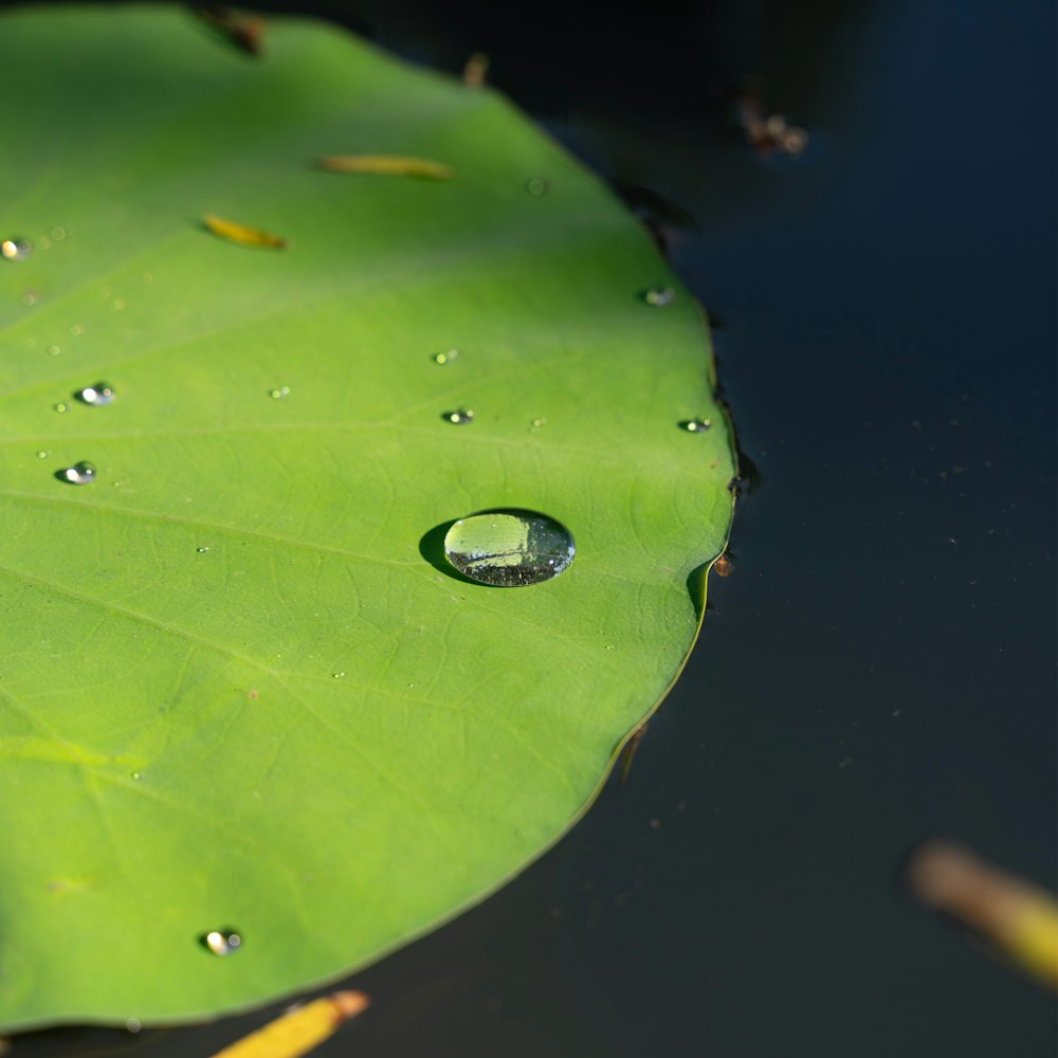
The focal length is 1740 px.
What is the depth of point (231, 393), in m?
0.223
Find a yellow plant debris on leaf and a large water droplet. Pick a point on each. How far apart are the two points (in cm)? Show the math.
Yellow plant debris on leaf: pixel (387, 165), depth: about 26.0 cm
Large water droplet: pixel (509, 547), depth: about 20.5 cm
Offset across the image: about 6.0 cm
Depth offset = 26.0 - 20.5 = 5.5 cm
Distance = sqrt(offset across the image^2 + depth offset^2) = sqrt(6.0^2 + 5.5^2) = 8.1 cm
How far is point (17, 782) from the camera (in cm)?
18.6
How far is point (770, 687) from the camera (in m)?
0.201
